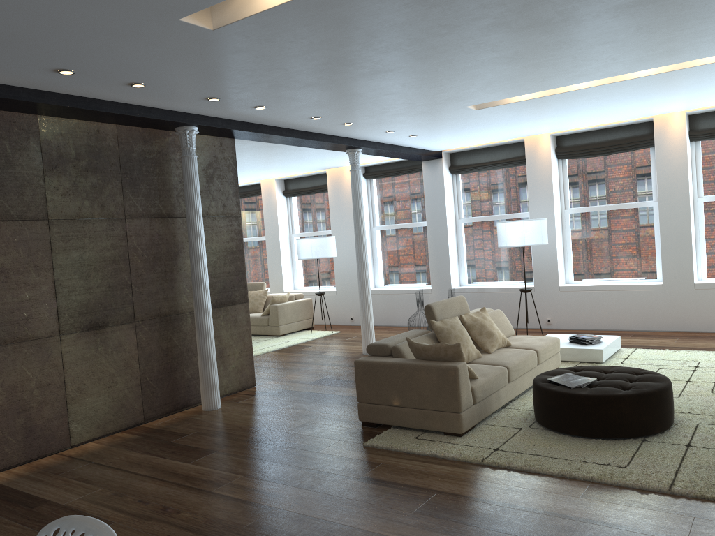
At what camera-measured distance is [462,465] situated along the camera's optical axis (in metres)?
4.32

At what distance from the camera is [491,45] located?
4.64 m

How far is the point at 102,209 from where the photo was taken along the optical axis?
18.9 feet

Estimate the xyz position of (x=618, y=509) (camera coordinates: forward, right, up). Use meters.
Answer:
(3.48, 1.47, -1.36)

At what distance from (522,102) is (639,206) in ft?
11.0

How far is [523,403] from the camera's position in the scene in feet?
18.6

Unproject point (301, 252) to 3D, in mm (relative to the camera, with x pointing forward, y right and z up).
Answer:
(10835, -984, 263)

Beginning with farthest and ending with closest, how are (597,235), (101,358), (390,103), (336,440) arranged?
1. (597,235)
2. (390,103)
3. (101,358)
4. (336,440)

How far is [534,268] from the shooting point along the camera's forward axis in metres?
9.74

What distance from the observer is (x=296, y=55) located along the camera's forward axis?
450cm

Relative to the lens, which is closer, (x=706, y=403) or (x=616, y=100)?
(x=706, y=403)

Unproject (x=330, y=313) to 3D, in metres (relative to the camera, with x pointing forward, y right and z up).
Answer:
(12.14, -0.53, -0.90)

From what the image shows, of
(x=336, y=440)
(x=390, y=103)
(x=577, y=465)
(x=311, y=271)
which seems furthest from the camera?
(x=311, y=271)

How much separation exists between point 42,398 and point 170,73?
2.91 meters

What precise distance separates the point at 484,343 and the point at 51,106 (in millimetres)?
4451

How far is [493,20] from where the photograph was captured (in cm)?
408

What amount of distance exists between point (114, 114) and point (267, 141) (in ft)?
7.43

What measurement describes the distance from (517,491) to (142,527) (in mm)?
2285

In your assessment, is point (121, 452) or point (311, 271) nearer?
point (121, 452)

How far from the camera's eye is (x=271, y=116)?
21.5ft

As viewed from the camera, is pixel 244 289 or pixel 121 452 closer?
pixel 121 452

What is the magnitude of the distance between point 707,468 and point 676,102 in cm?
524

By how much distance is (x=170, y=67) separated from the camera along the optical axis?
455 cm
